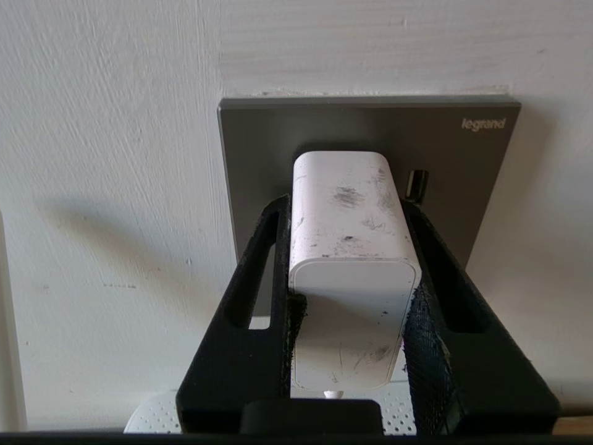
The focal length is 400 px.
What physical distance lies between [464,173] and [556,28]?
0.150 feet

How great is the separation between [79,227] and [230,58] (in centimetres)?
8.1

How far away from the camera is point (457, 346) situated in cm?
7.3

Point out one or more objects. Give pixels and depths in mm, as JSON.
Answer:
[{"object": "small white cube-shaped adapter", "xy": [352, 247], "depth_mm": 89}, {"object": "dark grey square wall socket", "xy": [454, 155], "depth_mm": 120}]

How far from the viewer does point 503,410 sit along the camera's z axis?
6.2 centimetres

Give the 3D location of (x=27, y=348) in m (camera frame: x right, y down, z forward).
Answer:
(-0.121, 0.057, 0.181)

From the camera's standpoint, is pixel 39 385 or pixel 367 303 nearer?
pixel 367 303

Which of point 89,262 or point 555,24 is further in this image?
point 89,262

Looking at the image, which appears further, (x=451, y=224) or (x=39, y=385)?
(x=39, y=385)

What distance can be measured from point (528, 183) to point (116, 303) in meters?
0.164

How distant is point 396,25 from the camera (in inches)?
4.22

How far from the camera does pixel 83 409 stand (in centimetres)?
21.3

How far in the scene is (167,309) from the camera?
0.168 m

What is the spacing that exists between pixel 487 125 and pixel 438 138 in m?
0.014

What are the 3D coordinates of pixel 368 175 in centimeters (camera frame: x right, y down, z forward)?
(2.0, -1.3, 11.0)

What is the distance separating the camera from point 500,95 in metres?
0.116

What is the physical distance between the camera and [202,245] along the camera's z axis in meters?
0.148

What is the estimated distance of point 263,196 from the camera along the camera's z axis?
0.415ft
